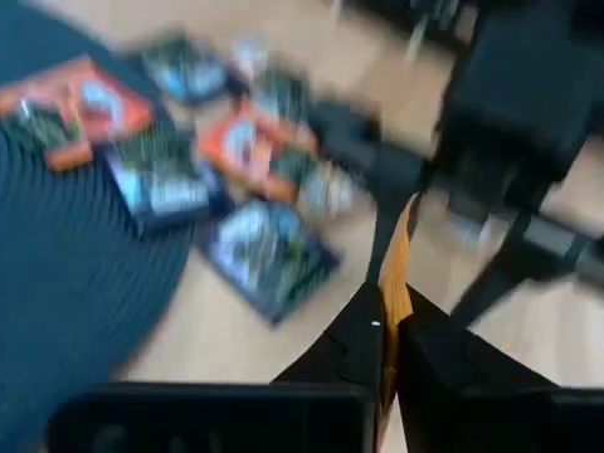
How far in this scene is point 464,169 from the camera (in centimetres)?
18.2

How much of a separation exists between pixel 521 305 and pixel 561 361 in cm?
4.7

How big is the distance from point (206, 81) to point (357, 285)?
201 mm

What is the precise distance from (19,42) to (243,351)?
0.261 meters

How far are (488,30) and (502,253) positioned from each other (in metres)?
0.090

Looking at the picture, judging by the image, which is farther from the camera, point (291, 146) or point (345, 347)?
point (291, 146)

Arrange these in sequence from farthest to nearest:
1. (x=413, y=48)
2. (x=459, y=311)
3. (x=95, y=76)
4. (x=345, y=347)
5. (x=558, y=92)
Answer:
(x=413, y=48), (x=95, y=76), (x=459, y=311), (x=558, y=92), (x=345, y=347)

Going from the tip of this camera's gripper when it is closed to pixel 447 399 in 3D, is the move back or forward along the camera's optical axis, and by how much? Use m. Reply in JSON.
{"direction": "back", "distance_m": 0.055}

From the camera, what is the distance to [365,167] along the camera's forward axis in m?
0.190

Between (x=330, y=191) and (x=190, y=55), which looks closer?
(x=330, y=191)

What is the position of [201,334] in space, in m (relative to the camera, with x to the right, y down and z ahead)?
(-0.052, 0.056, 0.216)

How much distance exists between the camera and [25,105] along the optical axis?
25.9 cm

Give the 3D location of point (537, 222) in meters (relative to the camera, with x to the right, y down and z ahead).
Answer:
(0.104, -0.002, 0.172)

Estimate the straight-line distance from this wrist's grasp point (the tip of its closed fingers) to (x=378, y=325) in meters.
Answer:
0.030

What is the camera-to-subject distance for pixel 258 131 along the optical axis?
0.307 metres

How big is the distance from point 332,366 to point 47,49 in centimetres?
32.8

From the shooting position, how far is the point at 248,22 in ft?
1.346

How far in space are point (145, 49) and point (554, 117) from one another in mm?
306

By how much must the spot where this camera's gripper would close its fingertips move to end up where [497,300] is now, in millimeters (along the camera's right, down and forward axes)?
(69, 13, 66)

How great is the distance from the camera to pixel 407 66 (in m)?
0.465

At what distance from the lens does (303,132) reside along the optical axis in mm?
326

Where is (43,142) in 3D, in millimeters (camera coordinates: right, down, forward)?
(-149, -48, 247)

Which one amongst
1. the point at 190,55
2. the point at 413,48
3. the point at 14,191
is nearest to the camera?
the point at 14,191

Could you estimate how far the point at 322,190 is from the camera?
297 millimetres

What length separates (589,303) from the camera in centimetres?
32.2

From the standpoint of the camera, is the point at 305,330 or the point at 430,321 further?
the point at 305,330

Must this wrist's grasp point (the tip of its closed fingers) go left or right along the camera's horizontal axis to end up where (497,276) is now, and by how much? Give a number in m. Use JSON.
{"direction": "right", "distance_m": 0.068}
